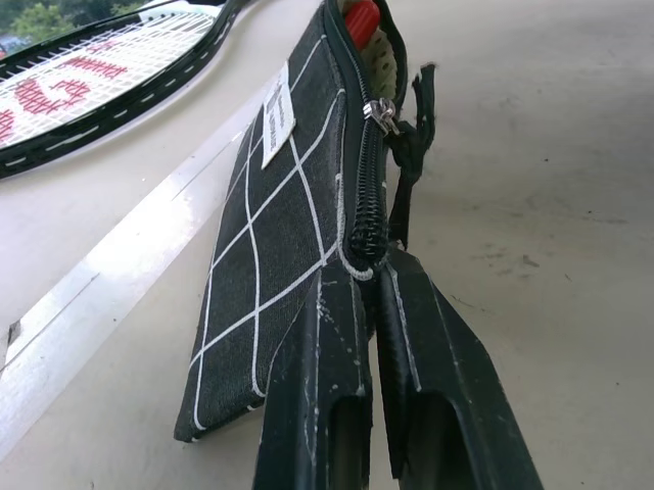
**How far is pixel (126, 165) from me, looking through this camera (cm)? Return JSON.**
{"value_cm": 29.4}

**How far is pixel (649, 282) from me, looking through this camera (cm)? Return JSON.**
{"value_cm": 15.5}

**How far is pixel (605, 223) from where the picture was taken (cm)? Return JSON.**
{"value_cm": 17.8}

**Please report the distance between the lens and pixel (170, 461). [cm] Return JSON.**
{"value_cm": 14.1}

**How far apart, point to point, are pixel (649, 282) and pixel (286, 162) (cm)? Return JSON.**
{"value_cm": 14.9}

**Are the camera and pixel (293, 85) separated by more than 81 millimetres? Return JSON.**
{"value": true}

